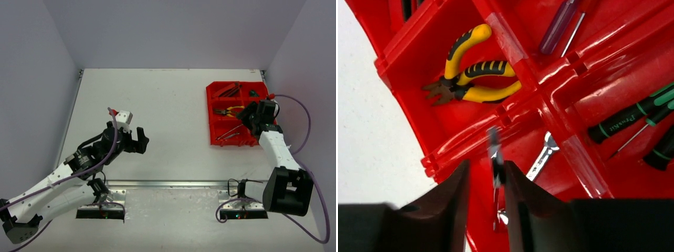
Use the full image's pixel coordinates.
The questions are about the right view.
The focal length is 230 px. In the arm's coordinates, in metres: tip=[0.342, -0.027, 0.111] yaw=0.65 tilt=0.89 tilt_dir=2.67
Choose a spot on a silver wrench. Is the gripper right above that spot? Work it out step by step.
Silver wrench: pixel (496, 158)
Going straight down, the gripper lands at: (537, 145)
Offset right in the image ≈ 0.008 m (as if seen from straight overhead; perspective puts the point's pixel left of the landing spot)
Offset up in the image ≈ 0.006 m (as if seen from straight overhead; perspective puts the point's pixel below the landing spot)
Image right, in the arm's axes = (cos(yaw), sin(yaw)) = (cos(0.65), sin(0.65)) = (0.796, 0.605)
Image up, in the arm's axes = (-sin(yaw), cos(yaw)) = (-0.605, 0.796)
Move = offset right * image right + offset up * image up = 0.008 * (0.796, 0.605) + 0.006 * (-0.605, 0.796) = (0.003, 0.010) m
Target = tip + move = (0.342, -0.027) + (0.003, 0.010) = (0.345, -0.017) m
Distance to move = sqrt(0.003^2 + 0.010^2) = 0.010 m
Lined up (within 0.02 m)? 0.010 < 0.02, so yes
